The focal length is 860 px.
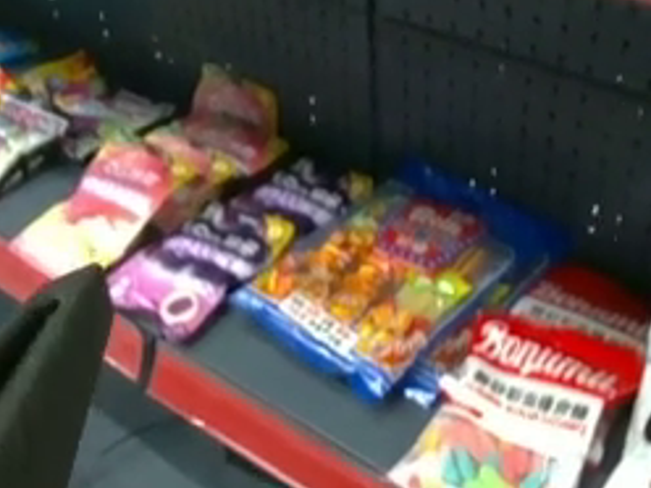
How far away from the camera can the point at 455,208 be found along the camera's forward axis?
767 mm

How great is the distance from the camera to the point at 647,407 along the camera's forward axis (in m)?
0.565

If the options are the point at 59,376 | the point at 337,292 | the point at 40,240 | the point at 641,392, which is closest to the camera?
the point at 59,376

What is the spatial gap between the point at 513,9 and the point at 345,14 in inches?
6.95

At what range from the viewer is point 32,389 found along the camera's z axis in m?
0.100

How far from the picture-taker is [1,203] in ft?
2.911

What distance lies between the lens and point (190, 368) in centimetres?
68.7

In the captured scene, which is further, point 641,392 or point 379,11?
point 379,11

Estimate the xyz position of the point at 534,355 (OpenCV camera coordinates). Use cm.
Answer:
(15.3, 8.1, 60.8)

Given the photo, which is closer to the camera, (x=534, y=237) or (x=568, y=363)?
(x=568, y=363)

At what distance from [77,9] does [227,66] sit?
0.251 meters

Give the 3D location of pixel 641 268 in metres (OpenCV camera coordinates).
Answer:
(0.274, 0.022, 0.725)

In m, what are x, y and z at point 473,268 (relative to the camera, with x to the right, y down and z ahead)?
(0.125, 0.022, 0.705)

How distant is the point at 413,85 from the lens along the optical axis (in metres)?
0.794

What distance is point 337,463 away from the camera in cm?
61.0

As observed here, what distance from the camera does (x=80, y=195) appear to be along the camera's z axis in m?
0.842

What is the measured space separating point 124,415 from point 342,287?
58.7 cm

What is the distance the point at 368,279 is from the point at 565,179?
0.192 metres

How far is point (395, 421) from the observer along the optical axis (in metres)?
0.623

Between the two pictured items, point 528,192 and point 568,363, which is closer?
point 568,363

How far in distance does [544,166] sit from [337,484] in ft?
1.069

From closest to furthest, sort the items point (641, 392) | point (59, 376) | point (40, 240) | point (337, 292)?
point (59, 376), point (641, 392), point (337, 292), point (40, 240)

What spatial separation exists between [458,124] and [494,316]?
20.9 cm
